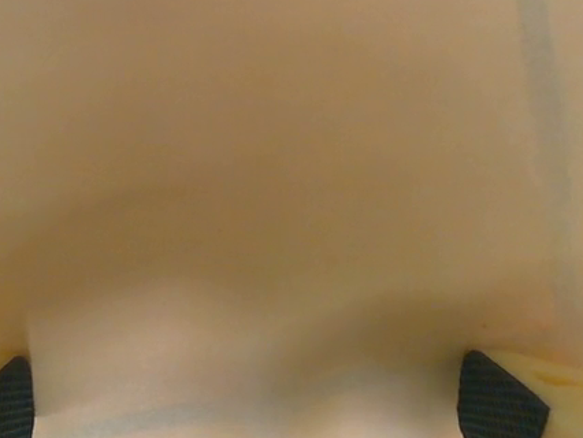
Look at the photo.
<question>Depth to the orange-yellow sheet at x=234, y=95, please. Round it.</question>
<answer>8 cm.</answer>
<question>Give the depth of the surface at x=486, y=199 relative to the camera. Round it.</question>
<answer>9 cm.</answer>
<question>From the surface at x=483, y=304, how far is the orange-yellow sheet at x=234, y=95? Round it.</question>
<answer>5 cm.</answer>
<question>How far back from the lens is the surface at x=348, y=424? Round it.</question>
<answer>10 cm.</answer>
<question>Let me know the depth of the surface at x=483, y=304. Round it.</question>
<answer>9 cm.</answer>
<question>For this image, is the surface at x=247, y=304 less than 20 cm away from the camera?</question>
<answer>Yes.</answer>
